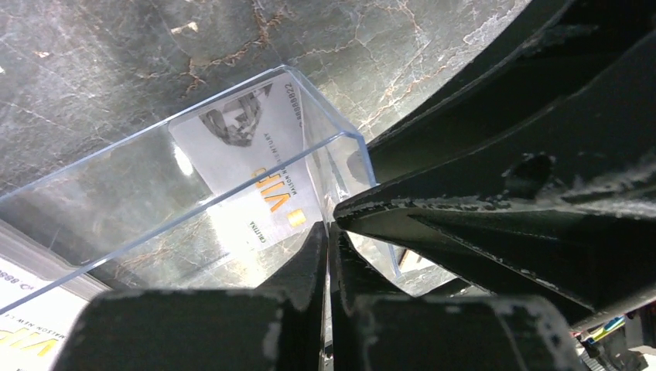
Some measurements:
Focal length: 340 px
**Question:** Range to the spot at (409, 235)? [inches] A rough figure will do.
**Answer:** 4 in.

**Question:** Please tell me the depth of the spot at (152, 62) as seen from the camera. [inches] A rough figure will do.
**Answer:** 5 in.

**Question:** how much farther is the spot at (399, 273) compared to the spot at (337, 75)
[inches] A rough figure will do.
**Answer:** 4 in.

